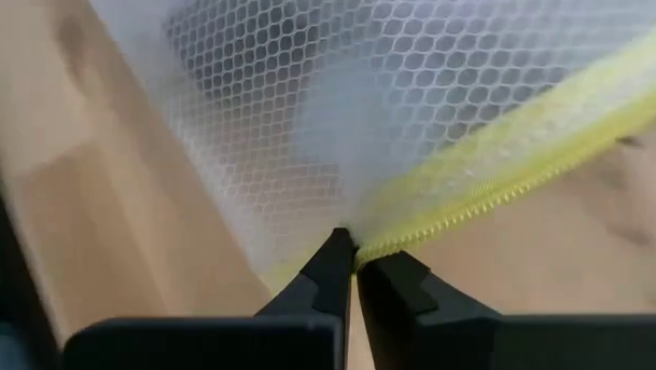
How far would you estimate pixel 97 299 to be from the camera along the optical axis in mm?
148

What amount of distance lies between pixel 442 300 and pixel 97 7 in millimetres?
178

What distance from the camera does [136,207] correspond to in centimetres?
14.7

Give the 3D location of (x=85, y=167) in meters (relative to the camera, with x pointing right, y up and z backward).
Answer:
(-0.107, 0.008, -0.151)

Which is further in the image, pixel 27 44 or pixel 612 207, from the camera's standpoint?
pixel 27 44

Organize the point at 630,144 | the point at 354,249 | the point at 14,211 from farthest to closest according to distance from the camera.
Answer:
the point at 14,211, the point at 630,144, the point at 354,249

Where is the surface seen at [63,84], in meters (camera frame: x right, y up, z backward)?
(-0.120, 0.045, -0.154)

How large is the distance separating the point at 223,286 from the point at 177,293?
2.1 centimetres

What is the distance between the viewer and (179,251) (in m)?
0.143

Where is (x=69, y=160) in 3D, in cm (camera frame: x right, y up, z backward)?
(-11.6, 1.1, -15.2)

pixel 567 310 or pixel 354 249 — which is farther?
pixel 567 310

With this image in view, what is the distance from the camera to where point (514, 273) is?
4.94 inches

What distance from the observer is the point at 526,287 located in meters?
0.125

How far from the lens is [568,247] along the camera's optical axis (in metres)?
0.123

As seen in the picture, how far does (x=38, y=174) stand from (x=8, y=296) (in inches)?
2.19

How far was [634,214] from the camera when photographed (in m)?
0.120

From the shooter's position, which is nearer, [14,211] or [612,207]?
[612,207]

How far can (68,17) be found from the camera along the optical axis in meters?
0.155

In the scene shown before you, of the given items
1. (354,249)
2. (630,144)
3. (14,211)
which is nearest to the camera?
(354,249)

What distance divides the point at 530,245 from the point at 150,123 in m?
0.158

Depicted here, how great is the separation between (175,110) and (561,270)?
0.529ft

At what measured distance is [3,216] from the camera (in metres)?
0.156

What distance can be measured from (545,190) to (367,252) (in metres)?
0.080
